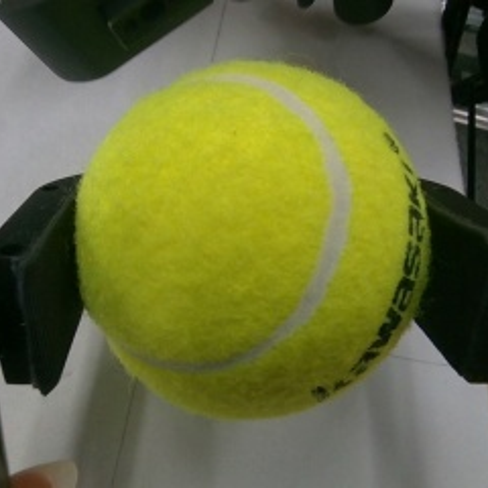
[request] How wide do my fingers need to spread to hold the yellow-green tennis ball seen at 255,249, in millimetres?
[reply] 63 millimetres, roughly.
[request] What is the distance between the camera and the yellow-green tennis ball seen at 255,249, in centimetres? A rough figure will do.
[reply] It's roughly 7 centimetres from the lens.
